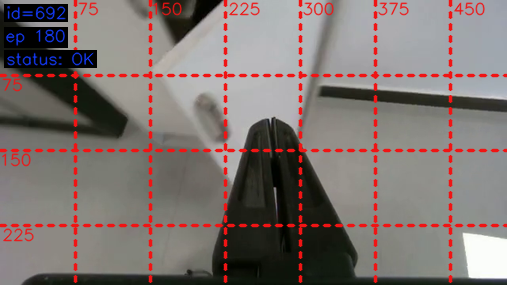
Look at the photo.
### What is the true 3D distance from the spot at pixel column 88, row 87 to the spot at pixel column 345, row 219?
1.024 metres

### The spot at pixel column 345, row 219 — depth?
0.956 metres

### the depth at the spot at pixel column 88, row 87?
0.885 metres

